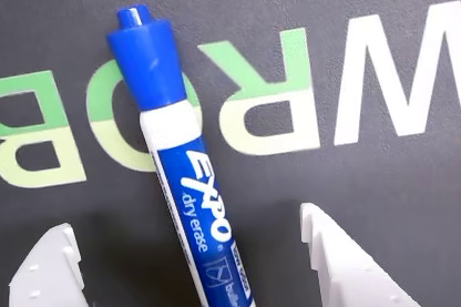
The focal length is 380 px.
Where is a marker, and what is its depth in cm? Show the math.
Pixel: (191, 193)
Endpoints: (164, 190), (214, 173)
Span in pixels = √((214 − 164)² + (190 − 173)²) = 53 px
Physical span ≈ 1.6 cm
Distance = focal length × physical span ÷ span in pixels = 380 × 1.6 ÷ 53 = 11.5 cm
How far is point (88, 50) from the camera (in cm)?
12.4
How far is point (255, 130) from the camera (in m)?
0.129
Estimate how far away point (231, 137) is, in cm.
13.1
